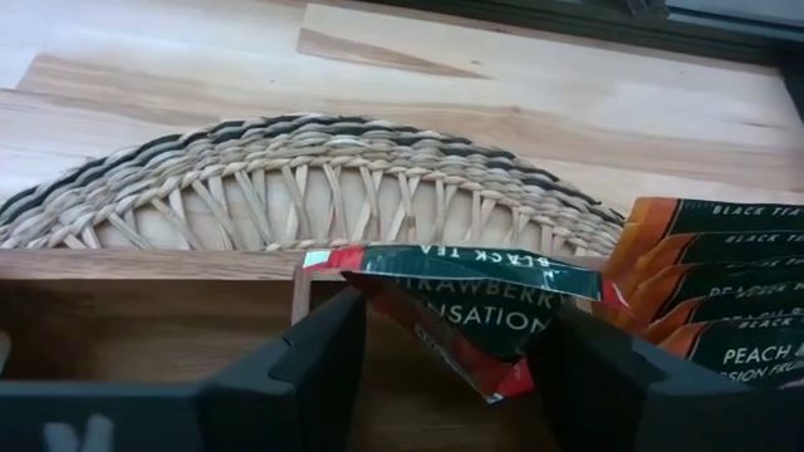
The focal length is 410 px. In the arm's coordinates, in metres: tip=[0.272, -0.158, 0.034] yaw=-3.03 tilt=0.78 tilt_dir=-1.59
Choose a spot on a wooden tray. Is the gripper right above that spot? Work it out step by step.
Wooden tray: at (138, 308)
Where the gripper would land: (443, 297)
Offset right in the image ≈ -0.088 m
Offset up in the image ≈ 0.000 m
Image right, in the arm's axes = (cos(yaw), sin(yaw)) = (cos(-3.03), sin(-3.03)) = (-0.994, -0.111)
Image up, in the arm's axes = (-sin(yaw), cos(yaw)) = (0.111, -0.994)
Move = offset right · image right + offset up · image up = -0.088 · (-0.994, -0.111) + 0.000 · (0.111, -0.994) = (0.087, 0.010) m
New position = tip + move = (0.272, -0.158) + (0.087, 0.010) = (0.359, -0.148) m
Distance to move = √(0.087² + 0.010²) = 0.088 m
Lined up (within 0.02 m)? 0.088 ≥ 0.02, so no
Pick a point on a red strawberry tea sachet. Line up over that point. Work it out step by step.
Red strawberry tea sachet: at (465, 308)
Where the gripper would land: (443, 297)
Offset right in the image ≈ -0.002 m
Offset up in the image ≈ -0.009 m
Image right, in the arm's axes = (cos(yaw), sin(yaw)) = (cos(-3.03), sin(-3.03)) = (-0.994, -0.111)
Image up, in the arm's axes = (-sin(yaw), cos(yaw)) = (0.111, -0.994)
Move = offset right · image right + offset up · image up = -0.002 · (-0.994, -0.111) + (-0.009) · (0.111, -0.994) = (0.001, 0.009) m
New position = tip + move = (0.272, -0.158) + (0.001, 0.009) = (0.273, -0.149) m
Distance to move = √(0.001² + 0.009²) = 0.009 m
Lined up before the move (within 0.02 m)? 0.009 < 0.02, so yes
